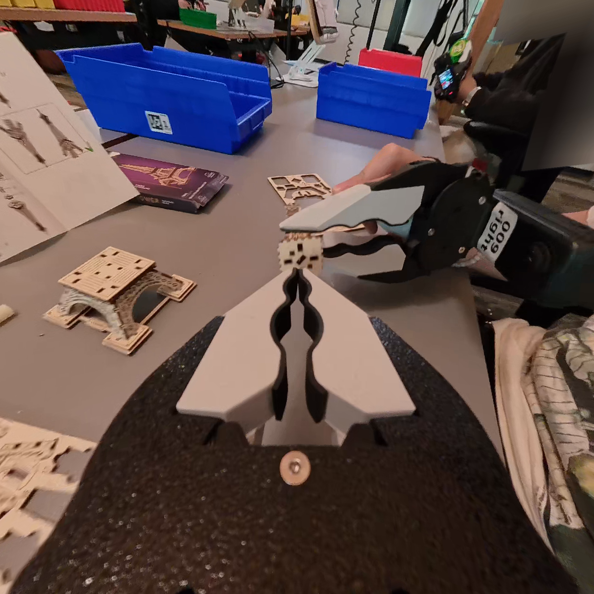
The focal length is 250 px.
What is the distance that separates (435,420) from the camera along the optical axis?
0.063 m

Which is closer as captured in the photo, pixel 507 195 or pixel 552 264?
pixel 552 264

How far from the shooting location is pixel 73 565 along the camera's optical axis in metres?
0.039

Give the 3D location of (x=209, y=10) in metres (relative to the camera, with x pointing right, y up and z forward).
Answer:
(-1.057, 3.468, 3.015)

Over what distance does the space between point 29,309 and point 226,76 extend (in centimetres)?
57.7

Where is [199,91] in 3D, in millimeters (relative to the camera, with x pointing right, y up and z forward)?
(-150, 316, 382)

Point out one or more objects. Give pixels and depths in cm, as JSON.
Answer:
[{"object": "instruction sheet", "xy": [41, 161], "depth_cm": 25.7}, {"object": "purple package", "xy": [173, 186], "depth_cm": 32.4}, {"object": "table", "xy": [208, 244], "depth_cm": 28.6}]

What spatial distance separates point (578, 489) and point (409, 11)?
5418 mm

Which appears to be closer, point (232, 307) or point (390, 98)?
point (232, 307)

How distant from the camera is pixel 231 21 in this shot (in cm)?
273.8

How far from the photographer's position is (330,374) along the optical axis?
2.93 inches

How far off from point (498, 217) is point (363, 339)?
0.564 ft

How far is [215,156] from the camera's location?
1.452 feet

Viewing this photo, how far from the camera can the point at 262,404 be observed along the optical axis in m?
0.068

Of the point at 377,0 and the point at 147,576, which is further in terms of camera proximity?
the point at 377,0

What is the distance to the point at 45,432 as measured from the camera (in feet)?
0.498

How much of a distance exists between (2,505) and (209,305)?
15.9cm

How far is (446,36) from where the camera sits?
2.561 meters
